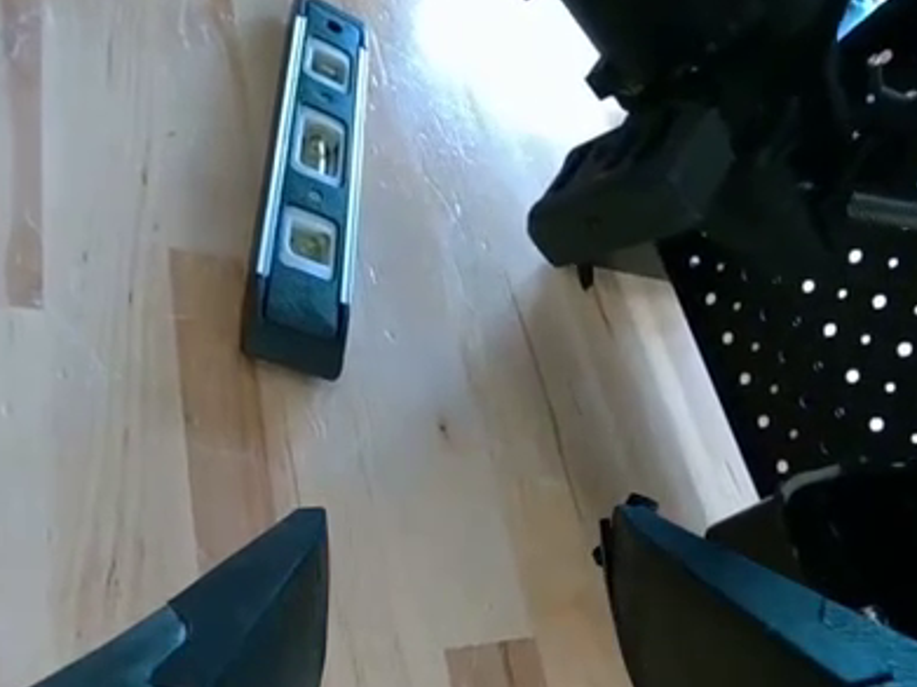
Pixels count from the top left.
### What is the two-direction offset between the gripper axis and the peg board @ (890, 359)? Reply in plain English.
It's 21.0 centimetres right and 4.4 centimetres down.

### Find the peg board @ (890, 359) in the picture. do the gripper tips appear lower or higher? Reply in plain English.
The gripper tips are lower in the picture.

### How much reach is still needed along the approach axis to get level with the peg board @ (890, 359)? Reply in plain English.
Roughly 23.1 centimetres.

